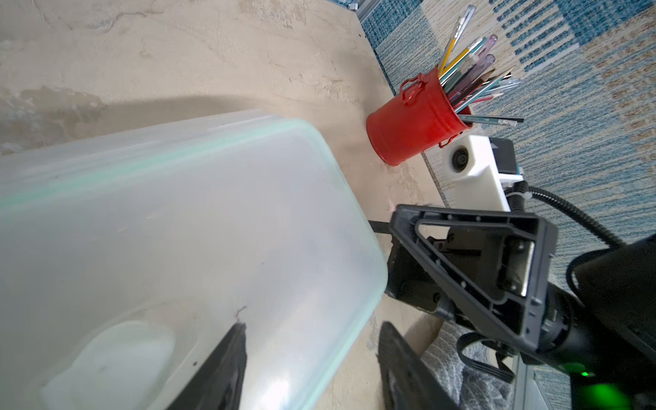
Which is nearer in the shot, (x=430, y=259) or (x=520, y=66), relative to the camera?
(x=430, y=259)

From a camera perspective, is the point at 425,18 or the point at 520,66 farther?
the point at 425,18

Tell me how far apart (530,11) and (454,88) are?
24.4 centimetres

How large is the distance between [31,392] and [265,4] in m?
0.378

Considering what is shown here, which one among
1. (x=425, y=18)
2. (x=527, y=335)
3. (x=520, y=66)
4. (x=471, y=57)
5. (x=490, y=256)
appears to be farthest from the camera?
(x=425, y=18)

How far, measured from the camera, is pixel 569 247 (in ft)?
1.439

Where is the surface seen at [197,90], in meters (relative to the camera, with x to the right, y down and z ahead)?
(-0.116, -0.096, 0.205)

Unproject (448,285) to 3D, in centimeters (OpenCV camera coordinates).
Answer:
(7.0, 4.4, 14.9)

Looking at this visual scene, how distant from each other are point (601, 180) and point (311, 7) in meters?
0.514

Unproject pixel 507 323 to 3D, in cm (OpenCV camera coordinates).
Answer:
(9.6, 5.9, 13.9)

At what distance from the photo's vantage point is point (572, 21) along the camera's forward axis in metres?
0.359

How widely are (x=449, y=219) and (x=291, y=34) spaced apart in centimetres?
30.5

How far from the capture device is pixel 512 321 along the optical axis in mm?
138

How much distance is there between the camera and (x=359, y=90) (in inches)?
15.60

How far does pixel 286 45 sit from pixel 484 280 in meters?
0.318

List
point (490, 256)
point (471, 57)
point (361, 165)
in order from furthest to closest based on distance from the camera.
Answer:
point (361, 165), point (471, 57), point (490, 256)

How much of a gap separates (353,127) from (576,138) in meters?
0.352

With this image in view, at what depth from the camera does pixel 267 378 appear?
0.443 ft

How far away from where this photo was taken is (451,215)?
0.154 metres

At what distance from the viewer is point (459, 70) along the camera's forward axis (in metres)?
0.273

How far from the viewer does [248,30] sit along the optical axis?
267 mm

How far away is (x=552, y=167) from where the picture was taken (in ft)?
1.389

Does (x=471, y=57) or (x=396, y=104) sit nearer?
(x=471, y=57)
